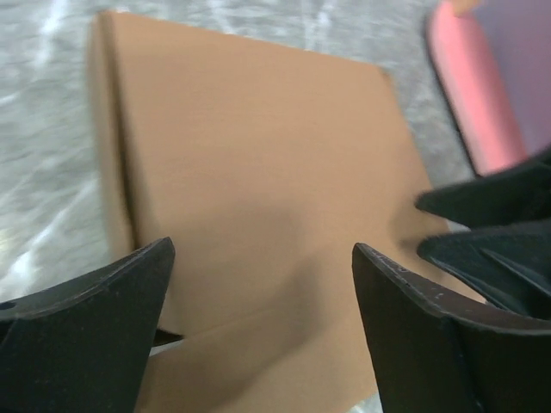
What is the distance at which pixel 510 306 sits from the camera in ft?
0.657

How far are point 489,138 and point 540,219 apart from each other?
348 millimetres

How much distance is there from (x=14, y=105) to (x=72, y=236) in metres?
0.089

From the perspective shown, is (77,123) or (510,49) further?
(510,49)

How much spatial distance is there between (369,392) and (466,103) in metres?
0.476

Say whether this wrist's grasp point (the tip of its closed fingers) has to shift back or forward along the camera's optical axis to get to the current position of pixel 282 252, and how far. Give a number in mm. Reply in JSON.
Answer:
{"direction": "forward", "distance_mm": 38}

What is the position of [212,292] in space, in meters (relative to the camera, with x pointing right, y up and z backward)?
(-0.029, -0.039, -0.157)

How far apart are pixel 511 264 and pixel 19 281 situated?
28.8 centimetres

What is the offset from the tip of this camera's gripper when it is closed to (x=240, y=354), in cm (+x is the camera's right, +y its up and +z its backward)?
(-1.0, -5.0, -0.5)

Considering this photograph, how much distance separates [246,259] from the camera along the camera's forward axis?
6.82 inches

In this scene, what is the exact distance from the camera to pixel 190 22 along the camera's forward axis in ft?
0.945

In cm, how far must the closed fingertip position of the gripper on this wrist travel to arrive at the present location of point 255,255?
2.8

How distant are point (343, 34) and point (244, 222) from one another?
13.04 inches

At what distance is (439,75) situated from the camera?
529mm

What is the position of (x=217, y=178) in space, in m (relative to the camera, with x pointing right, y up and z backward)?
(-0.030, 0.016, -0.180)

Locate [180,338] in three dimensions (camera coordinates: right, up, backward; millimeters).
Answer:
(-41, -56, -146)

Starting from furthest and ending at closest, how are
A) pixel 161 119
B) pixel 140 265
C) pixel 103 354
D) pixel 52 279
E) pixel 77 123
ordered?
1. pixel 77 123
2. pixel 52 279
3. pixel 161 119
4. pixel 140 265
5. pixel 103 354

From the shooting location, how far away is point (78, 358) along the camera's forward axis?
0.080 metres

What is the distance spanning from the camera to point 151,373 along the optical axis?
13.2 cm

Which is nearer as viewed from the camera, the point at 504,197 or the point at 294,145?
the point at 294,145

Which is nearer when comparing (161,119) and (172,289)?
(172,289)

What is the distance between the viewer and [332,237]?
21.2cm

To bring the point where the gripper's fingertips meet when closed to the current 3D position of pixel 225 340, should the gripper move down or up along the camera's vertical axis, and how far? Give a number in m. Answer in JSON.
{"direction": "down", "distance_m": 0.042}

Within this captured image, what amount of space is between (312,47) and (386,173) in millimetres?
188

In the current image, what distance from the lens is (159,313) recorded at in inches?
5.30

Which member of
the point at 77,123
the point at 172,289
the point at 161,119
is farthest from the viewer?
the point at 77,123

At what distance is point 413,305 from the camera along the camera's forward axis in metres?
0.085
